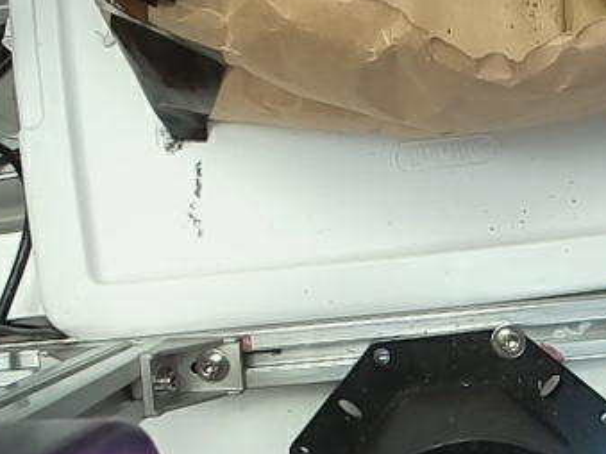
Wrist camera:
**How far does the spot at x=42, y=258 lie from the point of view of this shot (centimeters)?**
I'd say 31.0 cm.

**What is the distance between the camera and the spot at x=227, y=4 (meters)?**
0.175 m, roughly.

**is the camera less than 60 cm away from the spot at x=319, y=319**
yep

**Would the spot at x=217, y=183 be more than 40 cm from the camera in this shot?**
nope

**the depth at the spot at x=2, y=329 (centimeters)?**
The camera is 32.9 cm from the spot at x=2, y=329.

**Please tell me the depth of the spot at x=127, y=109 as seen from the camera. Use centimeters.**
The camera is 30.5 cm from the spot at x=127, y=109.

